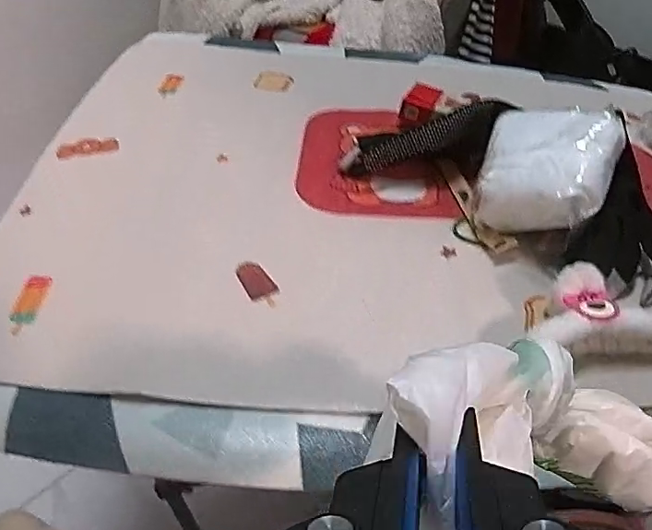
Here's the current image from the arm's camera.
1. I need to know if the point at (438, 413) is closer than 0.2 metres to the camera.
Yes
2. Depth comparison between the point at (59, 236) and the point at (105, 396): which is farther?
The point at (59, 236)
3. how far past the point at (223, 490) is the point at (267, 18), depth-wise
0.140 metres
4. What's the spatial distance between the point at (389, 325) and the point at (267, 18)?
0.741 metres
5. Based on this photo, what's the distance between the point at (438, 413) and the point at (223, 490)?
0.753 metres
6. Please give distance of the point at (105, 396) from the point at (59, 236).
0.157 metres
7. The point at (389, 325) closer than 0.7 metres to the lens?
Yes
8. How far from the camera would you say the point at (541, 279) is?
0.390 metres
